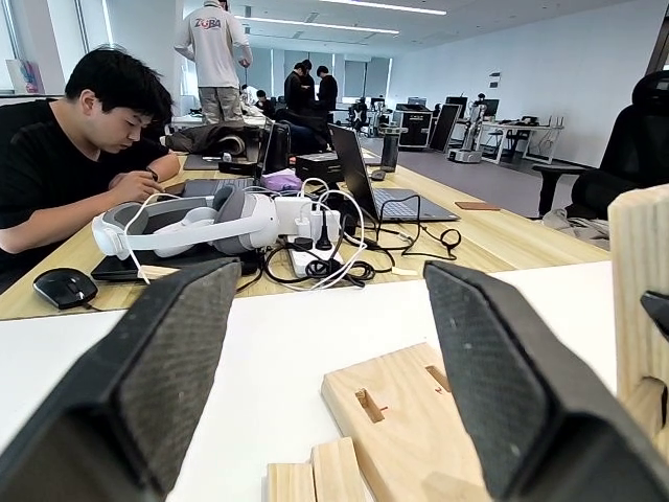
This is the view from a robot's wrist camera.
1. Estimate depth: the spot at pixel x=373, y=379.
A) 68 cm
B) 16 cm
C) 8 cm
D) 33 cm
D
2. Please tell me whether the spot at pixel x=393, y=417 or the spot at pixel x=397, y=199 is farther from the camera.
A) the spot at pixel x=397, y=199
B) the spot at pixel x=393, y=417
A
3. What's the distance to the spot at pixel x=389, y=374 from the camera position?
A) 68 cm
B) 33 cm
B
